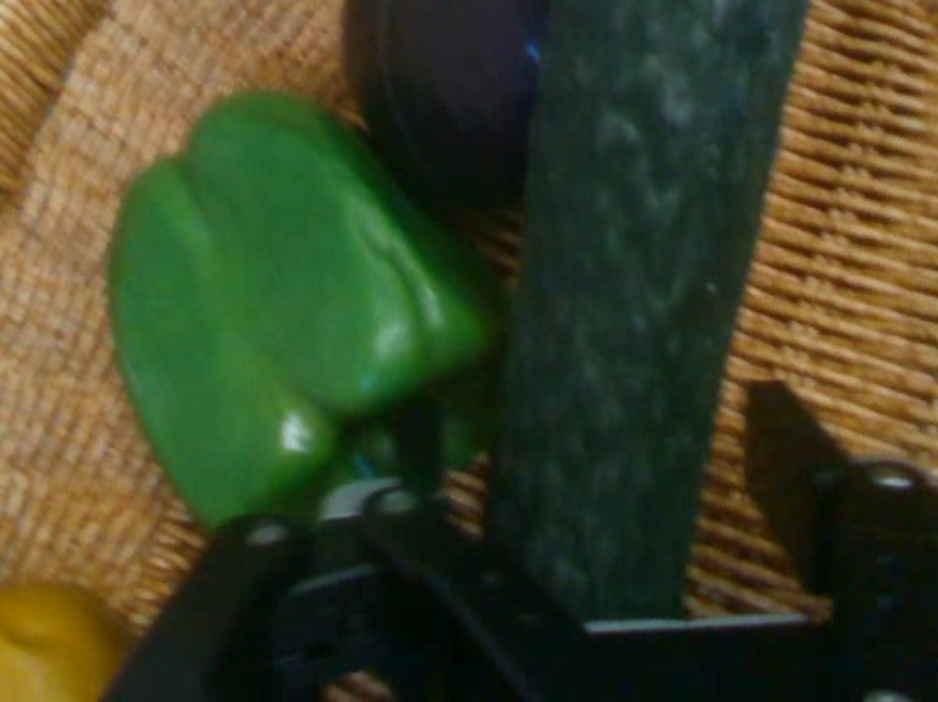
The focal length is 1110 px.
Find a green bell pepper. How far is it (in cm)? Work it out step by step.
Pixel: (291, 302)
Edges: (116, 352), (458, 243)
Apparent size = sqrt((458 - 116)**2 + (352 - 243)**2) = 359 px
True size ~ 6.7 cm
Distance from the camera = focal length * true size / apparent size = 1110 * 6.7 / 359 = 20.7 cm
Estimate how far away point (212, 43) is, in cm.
25.3
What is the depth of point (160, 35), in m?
0.25
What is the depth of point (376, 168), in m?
0.20
